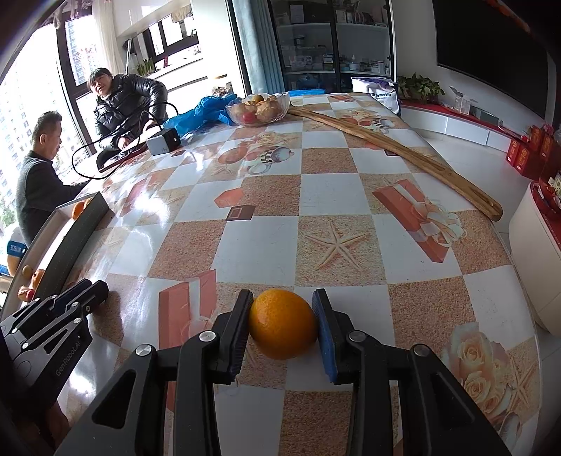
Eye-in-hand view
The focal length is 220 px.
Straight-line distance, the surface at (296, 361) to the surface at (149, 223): 21 cm.
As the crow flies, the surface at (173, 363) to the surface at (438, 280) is 16 cm.
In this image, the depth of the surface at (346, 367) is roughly 6 cm.
